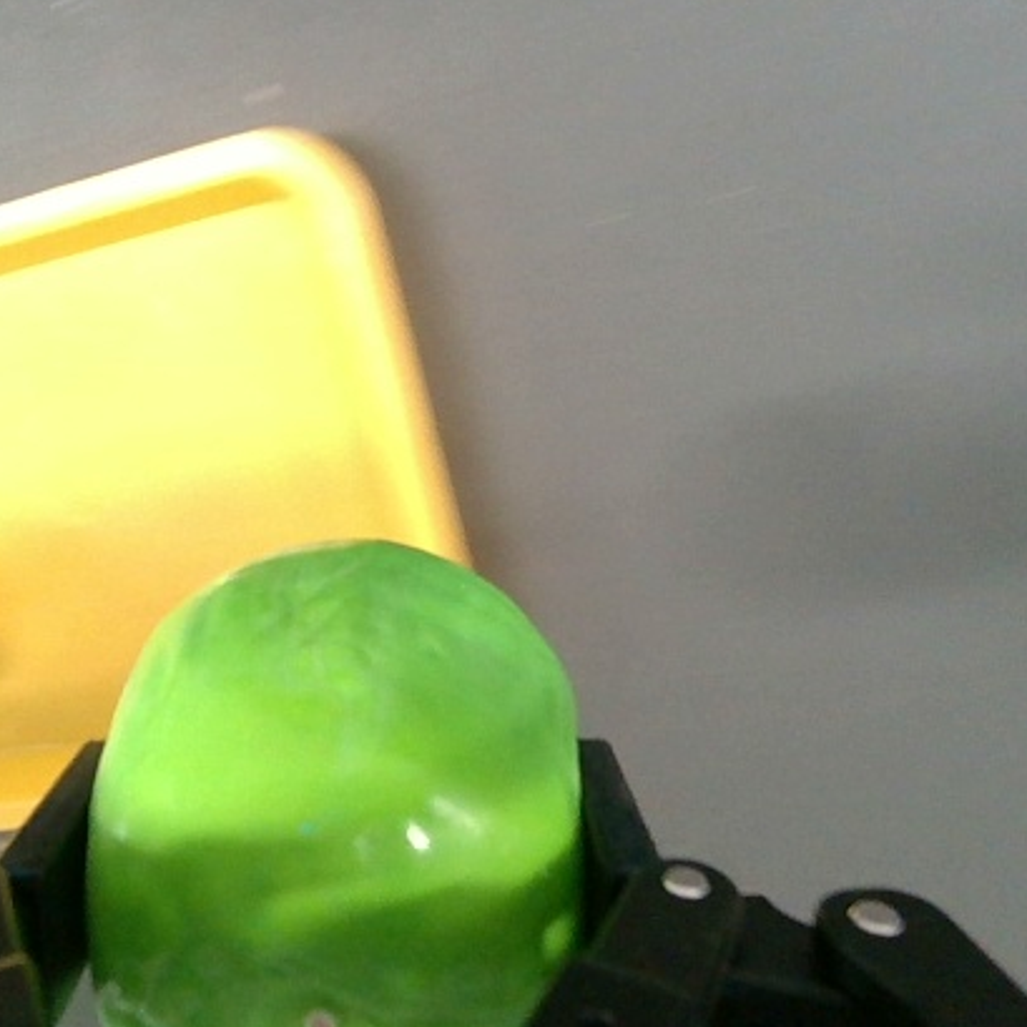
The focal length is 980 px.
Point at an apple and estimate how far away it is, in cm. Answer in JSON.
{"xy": [335, 812], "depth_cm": 11.0}
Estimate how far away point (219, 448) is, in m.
0.383
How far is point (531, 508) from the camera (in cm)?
37.4
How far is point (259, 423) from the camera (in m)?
0.377
